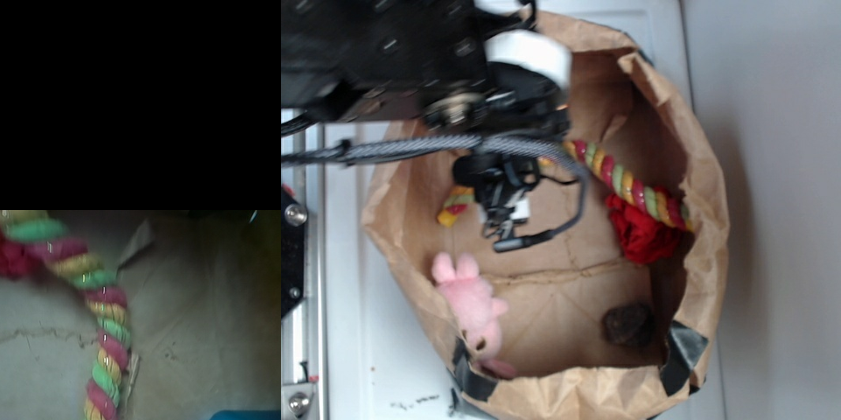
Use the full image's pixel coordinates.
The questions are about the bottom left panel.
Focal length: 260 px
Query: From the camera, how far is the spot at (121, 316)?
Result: It's about 121 mm away.
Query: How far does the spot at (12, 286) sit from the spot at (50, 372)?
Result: It comes to 49 mm.
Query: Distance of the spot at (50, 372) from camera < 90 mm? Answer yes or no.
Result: no
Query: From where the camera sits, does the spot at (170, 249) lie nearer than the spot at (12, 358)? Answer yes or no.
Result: no
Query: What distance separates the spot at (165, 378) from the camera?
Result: 132 mm.
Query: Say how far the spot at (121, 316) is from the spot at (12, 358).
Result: About 59 mm apart.
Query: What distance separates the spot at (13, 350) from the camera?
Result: Estimated at 122 mm.
